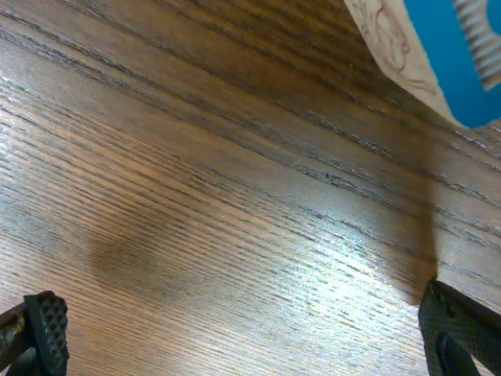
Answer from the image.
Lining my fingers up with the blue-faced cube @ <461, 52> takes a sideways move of 2.7 centimeters to the right.
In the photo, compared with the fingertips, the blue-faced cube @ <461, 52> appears higher.
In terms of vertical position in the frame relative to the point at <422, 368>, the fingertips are further up.
